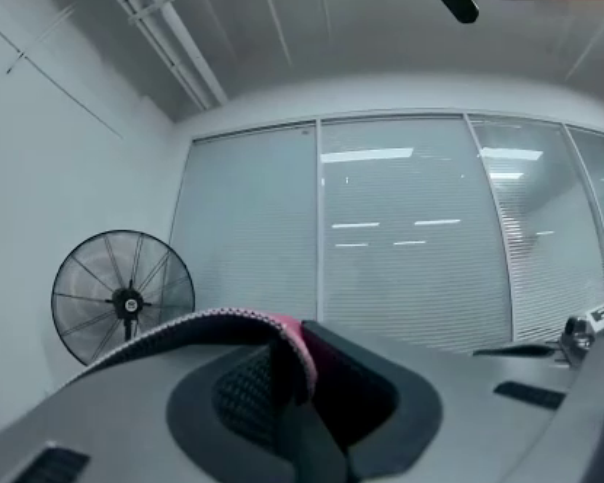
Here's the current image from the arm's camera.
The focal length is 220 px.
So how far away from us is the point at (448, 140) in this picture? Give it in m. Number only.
1.19
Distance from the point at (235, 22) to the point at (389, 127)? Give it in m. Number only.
1.75
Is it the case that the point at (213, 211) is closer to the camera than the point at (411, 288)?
no
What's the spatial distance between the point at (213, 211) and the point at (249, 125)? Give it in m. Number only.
0.69
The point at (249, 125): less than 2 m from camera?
yes
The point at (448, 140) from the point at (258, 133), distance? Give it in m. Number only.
1.31
